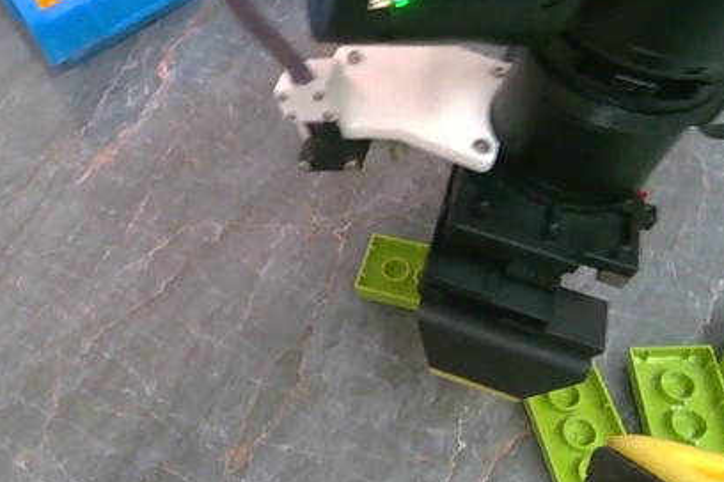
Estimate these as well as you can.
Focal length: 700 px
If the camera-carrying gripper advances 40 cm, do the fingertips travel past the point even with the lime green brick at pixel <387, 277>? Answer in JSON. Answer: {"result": true}
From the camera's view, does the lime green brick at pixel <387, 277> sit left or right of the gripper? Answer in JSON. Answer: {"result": "right"}
